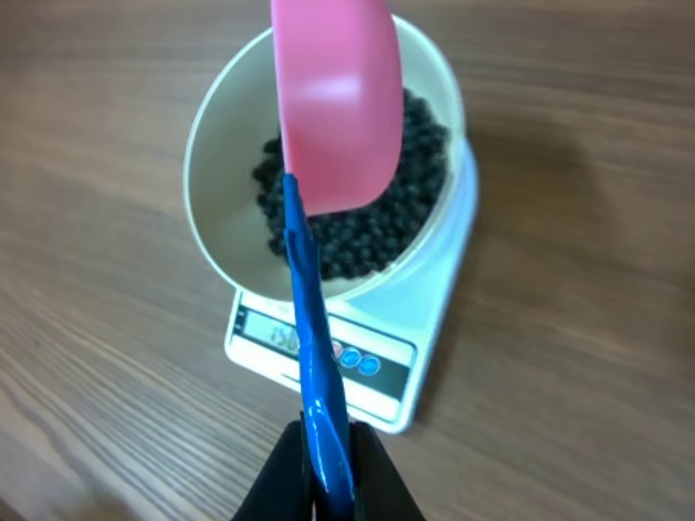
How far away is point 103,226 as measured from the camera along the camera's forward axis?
472mm

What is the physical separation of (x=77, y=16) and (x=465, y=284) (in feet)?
1.684

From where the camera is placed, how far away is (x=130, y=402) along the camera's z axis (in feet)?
1.415

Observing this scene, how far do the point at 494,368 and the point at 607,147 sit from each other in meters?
0.151

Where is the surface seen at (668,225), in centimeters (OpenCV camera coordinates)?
(18.2, -2.0, 28.4)

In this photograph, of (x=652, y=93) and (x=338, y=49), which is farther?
(x=652, y=93)

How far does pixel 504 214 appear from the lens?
32.2 centimetres

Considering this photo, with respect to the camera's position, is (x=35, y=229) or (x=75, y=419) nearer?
(x=75, y=419)

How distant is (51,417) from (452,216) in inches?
16.96

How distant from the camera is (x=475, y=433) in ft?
1.022

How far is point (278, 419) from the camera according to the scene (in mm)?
369

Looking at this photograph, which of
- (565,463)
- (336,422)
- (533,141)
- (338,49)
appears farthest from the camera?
(533,141)

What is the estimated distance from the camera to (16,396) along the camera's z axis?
0.496 meters

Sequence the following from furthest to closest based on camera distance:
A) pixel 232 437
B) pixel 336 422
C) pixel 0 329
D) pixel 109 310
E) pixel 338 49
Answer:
pixel 0 329
pixel 109 310
pixel 232 437
pixel 338 49
pixel 336 422

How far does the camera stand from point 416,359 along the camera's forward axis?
311 mm

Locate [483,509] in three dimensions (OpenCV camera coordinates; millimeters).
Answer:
(84, 153, 304)

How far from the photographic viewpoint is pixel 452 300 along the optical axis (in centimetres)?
32.8

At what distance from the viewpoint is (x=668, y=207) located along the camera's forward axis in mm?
286

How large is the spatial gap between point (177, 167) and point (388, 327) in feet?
0.828

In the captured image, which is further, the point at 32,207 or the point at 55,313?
the point at 32,207

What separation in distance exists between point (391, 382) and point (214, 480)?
17.8 centimetres

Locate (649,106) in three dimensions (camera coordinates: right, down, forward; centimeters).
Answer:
(17.8, -9.1, 29.6)

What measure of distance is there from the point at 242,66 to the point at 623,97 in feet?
0.758
